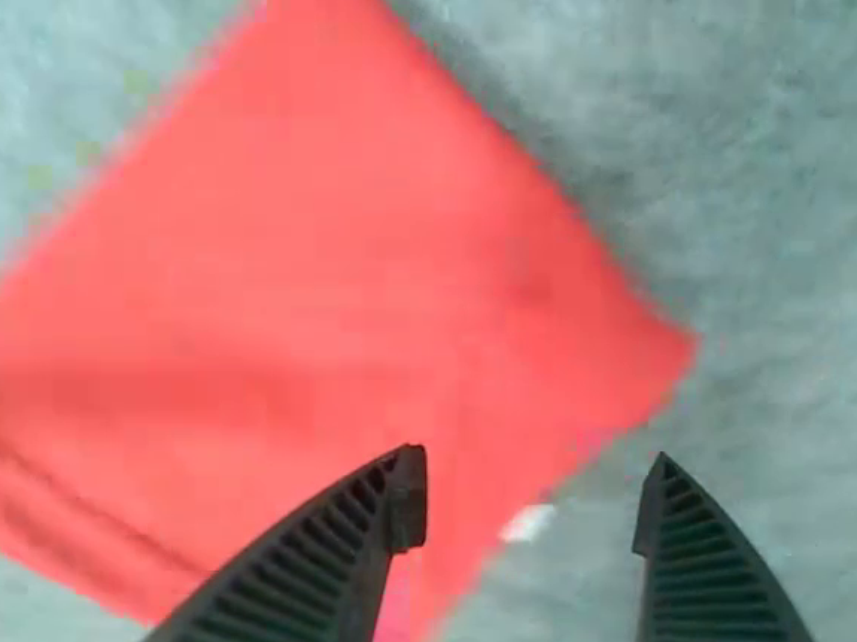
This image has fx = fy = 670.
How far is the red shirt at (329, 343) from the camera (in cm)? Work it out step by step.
True size: about 19.7 cm
Opposite edges: (83, 593), (521, 150)
Size in pixels = sqrt((521 - 83)^2 + (593 - 150)^2) = 623 px
Distance from the camera = focal length * true size / size in pixels = 670 * 19.7 / 623 = 21.2 cm
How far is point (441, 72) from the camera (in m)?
0.186
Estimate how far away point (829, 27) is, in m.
0.180
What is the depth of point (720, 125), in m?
0.184
